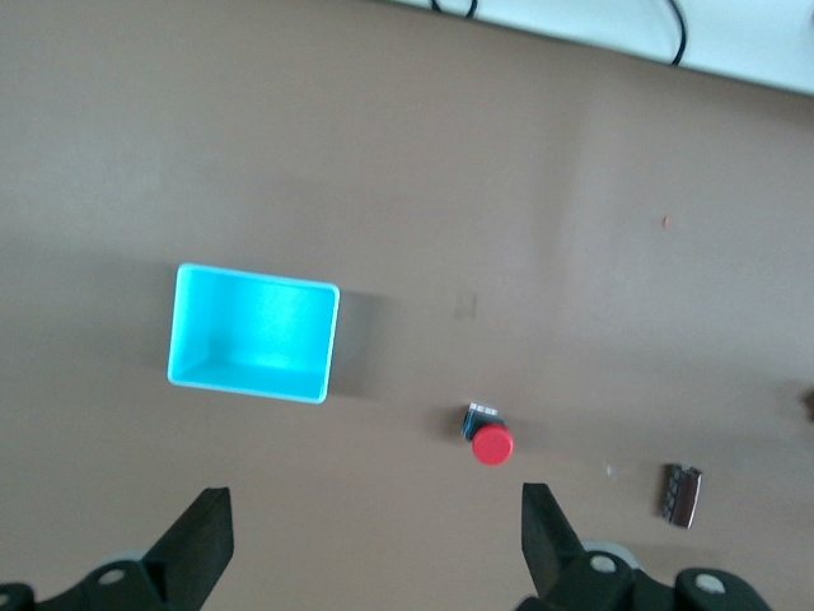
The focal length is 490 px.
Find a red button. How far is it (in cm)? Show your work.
Position in the image: (492, 442)
Endpoints: (472, 444), (513, 444)
Apparent size = 513 − 472 = 41 px
Actual size ≈ 3.8 cm
Depth = focal length × actual size ÷ apparent size = 490 × 3.8 ÷ 41 = 45.4 cm
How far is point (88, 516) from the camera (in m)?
0.523
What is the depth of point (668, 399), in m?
0.539
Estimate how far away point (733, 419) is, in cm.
54.5
